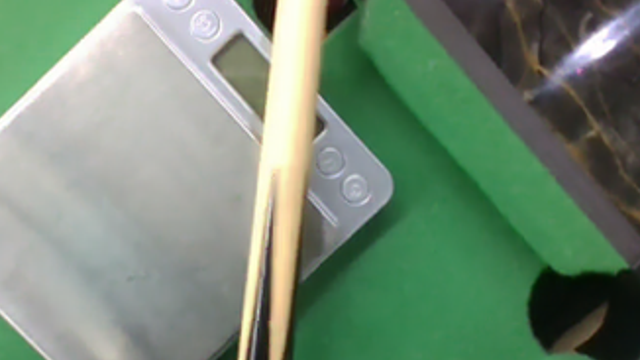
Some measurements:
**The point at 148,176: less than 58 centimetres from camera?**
Yes

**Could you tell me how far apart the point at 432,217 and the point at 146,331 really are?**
104 millimetres

